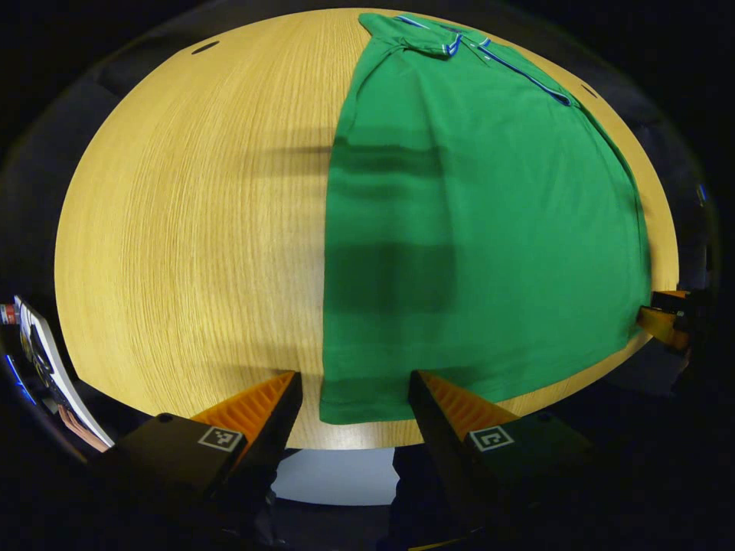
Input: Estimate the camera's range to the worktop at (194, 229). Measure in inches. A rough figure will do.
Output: 5 in.
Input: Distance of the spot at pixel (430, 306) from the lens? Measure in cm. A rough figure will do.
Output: Depth: 14 cm.
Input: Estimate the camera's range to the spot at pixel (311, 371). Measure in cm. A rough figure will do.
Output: The camera is 14 cm from the spot at pixel (311, 371).
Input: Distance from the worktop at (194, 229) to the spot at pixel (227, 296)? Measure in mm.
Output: About 57 mm, straight-line.
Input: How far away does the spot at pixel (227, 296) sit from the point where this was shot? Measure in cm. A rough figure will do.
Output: 13 cm.
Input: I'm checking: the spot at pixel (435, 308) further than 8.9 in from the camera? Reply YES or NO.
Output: NO.
